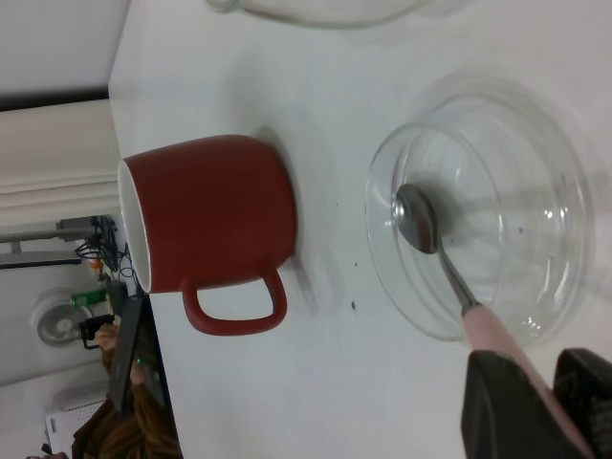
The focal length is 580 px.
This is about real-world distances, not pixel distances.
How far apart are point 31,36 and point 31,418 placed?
8.512ft

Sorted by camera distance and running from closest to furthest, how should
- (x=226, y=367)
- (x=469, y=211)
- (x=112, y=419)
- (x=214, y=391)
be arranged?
(x=469, y=211) → (x=226, y=367) → (x=214, y=391) → (x=112, y=419)

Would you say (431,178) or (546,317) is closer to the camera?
(546,317)

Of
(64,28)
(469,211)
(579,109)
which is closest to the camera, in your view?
(579,109)

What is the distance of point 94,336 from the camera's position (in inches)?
91.09

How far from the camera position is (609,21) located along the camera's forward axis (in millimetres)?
149

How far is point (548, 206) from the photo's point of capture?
17.8 centimetres

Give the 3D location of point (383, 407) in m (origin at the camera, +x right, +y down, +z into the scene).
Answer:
(0.042, 0.087, 0.293)

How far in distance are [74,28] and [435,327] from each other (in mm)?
640

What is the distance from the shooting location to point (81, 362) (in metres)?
2.940

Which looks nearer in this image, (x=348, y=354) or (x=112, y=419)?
(x=348, y=354)

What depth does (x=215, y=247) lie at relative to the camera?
32.0cm

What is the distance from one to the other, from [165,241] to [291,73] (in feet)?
0.372

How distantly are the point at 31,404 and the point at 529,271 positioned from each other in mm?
3103

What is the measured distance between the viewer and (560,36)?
0.163 metres

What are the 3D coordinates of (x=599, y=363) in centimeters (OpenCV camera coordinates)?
(5.8, 2.5, 11.5)

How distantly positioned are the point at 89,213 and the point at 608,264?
0.877 metres

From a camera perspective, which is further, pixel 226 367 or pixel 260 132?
pixel 226 367

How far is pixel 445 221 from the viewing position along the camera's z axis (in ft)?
0.724

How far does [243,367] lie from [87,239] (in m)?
1.832

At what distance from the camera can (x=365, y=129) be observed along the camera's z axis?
0.858 feet

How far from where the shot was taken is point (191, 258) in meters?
0.316

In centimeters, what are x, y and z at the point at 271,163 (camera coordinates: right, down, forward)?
(-1.8, -4.2, 34.0)
